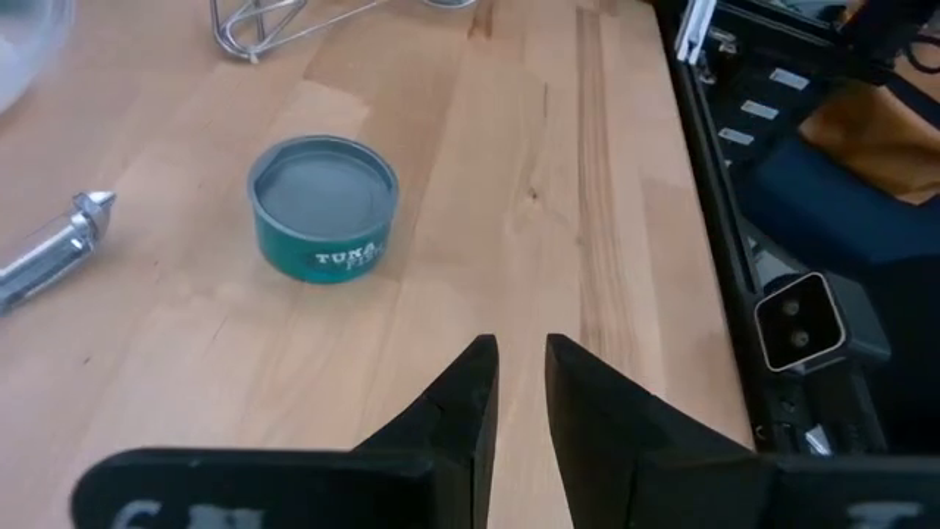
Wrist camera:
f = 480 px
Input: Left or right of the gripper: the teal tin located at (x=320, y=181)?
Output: Left
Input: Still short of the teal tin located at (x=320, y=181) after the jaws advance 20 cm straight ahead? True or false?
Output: False
